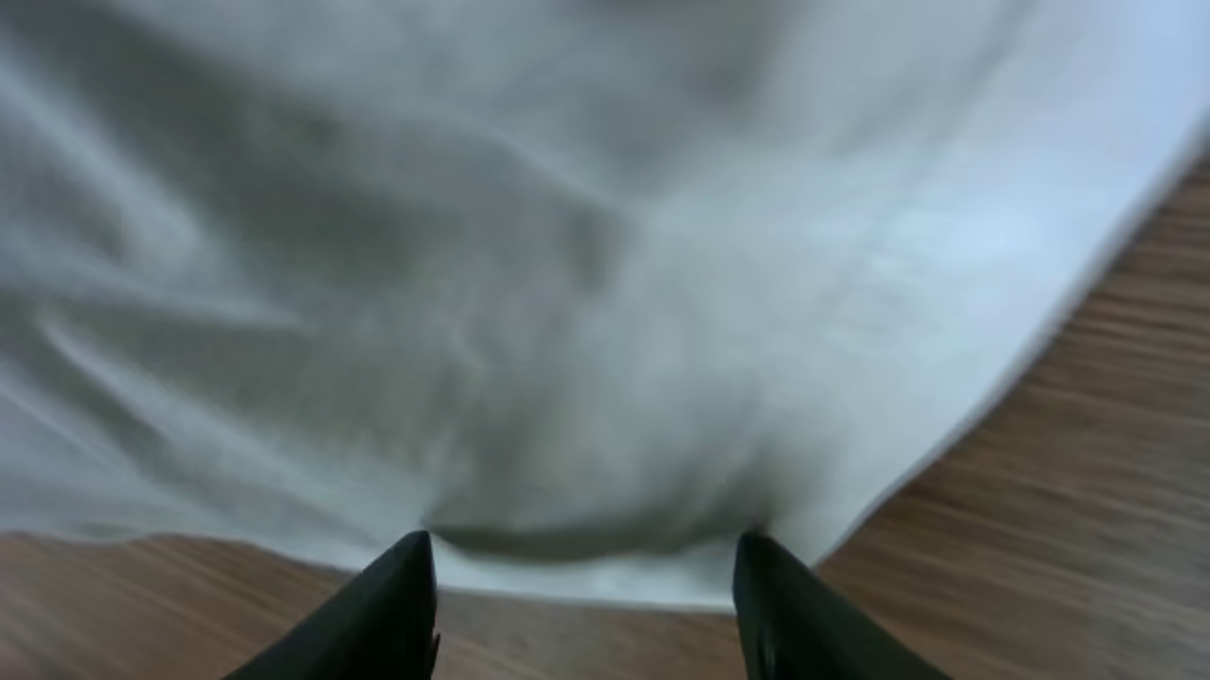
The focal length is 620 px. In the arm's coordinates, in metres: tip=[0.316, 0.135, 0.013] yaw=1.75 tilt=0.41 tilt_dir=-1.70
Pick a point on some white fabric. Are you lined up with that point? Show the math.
White fabric: at (560, 280)
Where the gripper would land: (648, 486)
Error right in the image ≈ -0.016 m
Error up in the image ≈ 0.039 m
Image right, in the arm's axes = (cos(yaw), sin(yaw)) = (cos(1.75), sin(1.75)) = (-0.178, 0.984)
Image up, in the arm's axes = (-sin(yaw), cos(yaw)) = (-0.984, -0.178)
Move = error right · image right + error up · image up = -0.016 · (-0.178, 0.984) + 0.039 · (-0.984, -0.178) = (-0.036, -0.023) m
New position = tip + move = (0.316, 0.135) + (-0.036, -0.023) = (0.280, 0.112) m
Distance to move = √((-0.036)² + (-0.023)²) = 0.043 m
Lined up (within 0.02 m)? 0.043 ≥ 0.02, so no
